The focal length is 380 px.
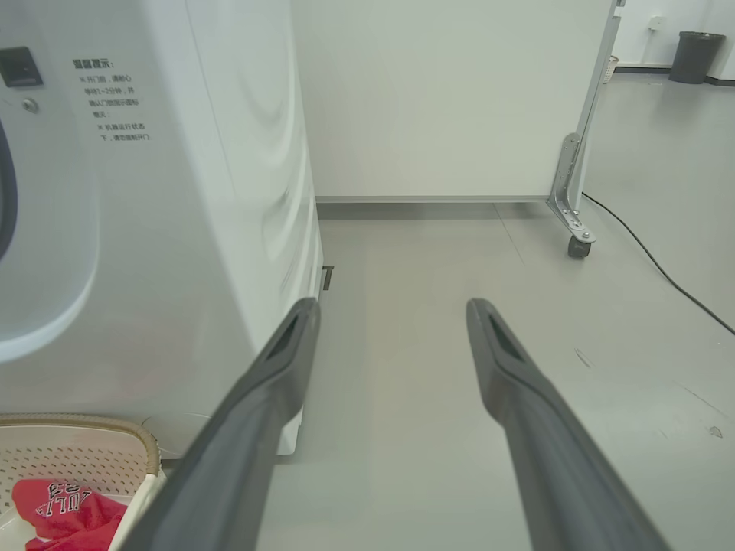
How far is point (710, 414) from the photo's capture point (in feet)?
1.64

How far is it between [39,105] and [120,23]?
0.273 feet

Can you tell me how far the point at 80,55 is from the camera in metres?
0.21

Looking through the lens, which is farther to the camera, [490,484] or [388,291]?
[388,291]

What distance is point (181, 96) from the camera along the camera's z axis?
232mm

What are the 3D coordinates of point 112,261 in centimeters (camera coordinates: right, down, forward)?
(-19.1, -1.0, 28.2)

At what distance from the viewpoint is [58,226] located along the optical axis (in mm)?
281

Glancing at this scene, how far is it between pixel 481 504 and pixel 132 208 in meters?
0.47

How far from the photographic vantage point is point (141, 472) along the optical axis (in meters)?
0.41

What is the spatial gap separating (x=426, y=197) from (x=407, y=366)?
45.6cm

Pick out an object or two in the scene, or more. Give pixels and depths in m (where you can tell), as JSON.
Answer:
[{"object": "dark bin", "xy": [696, 53], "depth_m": 2.651}, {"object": "floor cable", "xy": [730, 328]}]

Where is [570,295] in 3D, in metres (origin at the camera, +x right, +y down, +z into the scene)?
(0.403, 0.040, 0.727)

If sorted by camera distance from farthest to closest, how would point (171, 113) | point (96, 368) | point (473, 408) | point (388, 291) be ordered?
1. point (388, 291)
2. point (473, 408)
3. point (96, 368)
4. point (171, 113)

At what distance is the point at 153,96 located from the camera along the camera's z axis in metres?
0.22

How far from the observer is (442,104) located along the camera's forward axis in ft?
2.56

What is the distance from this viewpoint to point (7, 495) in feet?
1.37

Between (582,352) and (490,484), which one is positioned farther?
(582,352)

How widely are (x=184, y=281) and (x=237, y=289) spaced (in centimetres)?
3.9
